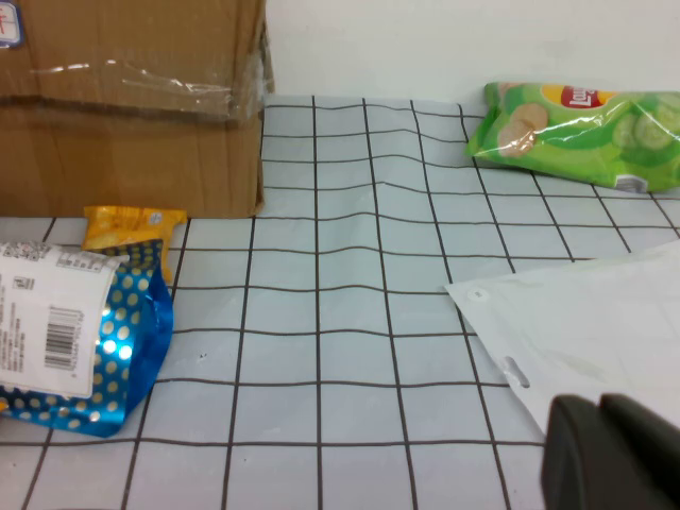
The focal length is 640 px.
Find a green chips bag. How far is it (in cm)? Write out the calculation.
Location: (602, 138)
Opposite edges: (572, 179), (578, 89)
Apparent size = √((578 − 572)² + (179 − 89)²) = 90 px
Actual size ≈ 7.7 cm
Depth = focal length × actual size ÷ apparent size = 640 × 7.7 ÷ 90 = 54.8 cm
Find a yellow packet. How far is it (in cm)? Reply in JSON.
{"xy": [114, 225], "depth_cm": 44.6}
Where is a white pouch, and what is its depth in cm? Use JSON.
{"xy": [589, 329], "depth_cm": 44.9}
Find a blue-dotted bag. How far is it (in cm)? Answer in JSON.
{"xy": [135, 329], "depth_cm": 34.3}
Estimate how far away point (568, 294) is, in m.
0.47
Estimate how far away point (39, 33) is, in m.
0.37
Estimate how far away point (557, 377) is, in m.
0.41
